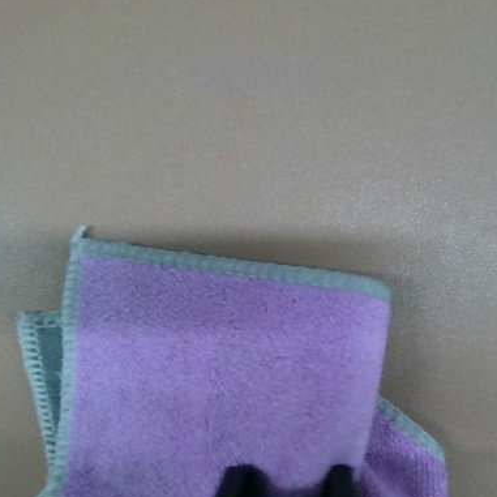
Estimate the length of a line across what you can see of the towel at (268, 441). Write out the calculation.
Real size ≈ 13.5 cm
Edge pixels: (36, 402), (445, 472)
Size in the image = √((445 − 36)² + (472 − 402)²) = 415 px
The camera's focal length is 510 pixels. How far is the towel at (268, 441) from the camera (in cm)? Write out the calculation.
Depth = focal length × real size ÷ size in the image = 510 × 13.5 ÷ 415 = 16.6 cm
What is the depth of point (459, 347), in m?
0.168
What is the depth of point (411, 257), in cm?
16.6
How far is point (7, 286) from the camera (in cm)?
16.8
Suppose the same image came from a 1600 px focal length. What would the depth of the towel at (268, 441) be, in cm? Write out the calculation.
Depth = focal length × real size ÷ size in the image = 1600 × 13.5 ÷ 415 = 52.0 cm
